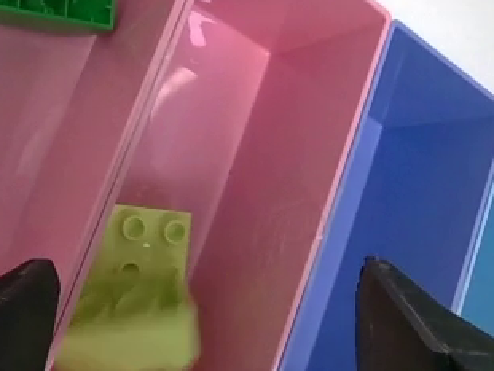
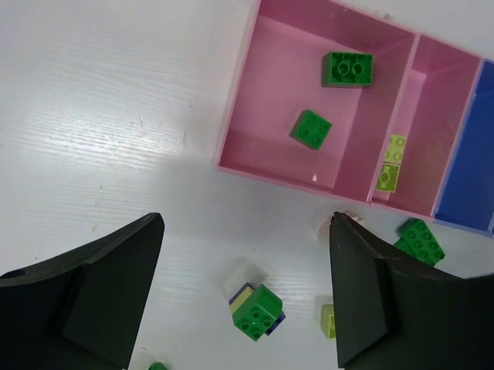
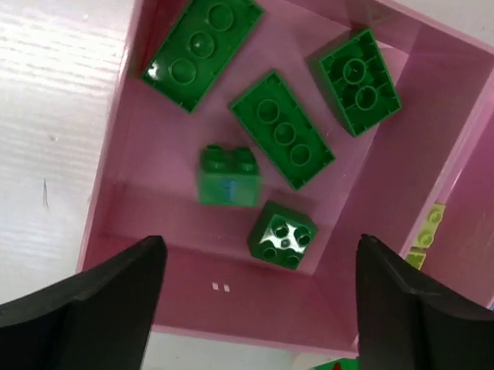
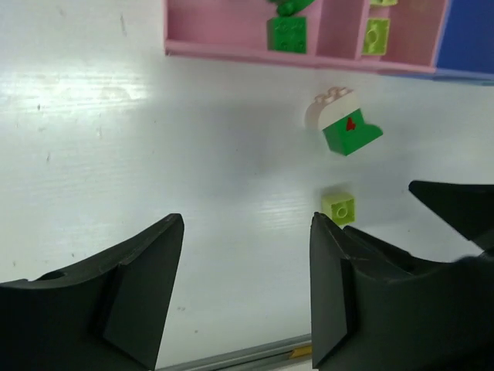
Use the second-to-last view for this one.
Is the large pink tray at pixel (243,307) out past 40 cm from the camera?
no
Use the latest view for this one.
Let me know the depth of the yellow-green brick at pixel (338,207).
34.1 cm
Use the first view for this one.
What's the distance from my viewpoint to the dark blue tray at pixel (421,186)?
28.5 cm
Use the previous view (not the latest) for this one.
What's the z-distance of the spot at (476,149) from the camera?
25.5 cm
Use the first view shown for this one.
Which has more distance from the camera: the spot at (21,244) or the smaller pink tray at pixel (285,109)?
the smaller pink tray at pixel (285,109)
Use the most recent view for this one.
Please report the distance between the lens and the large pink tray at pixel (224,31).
27.2 cm
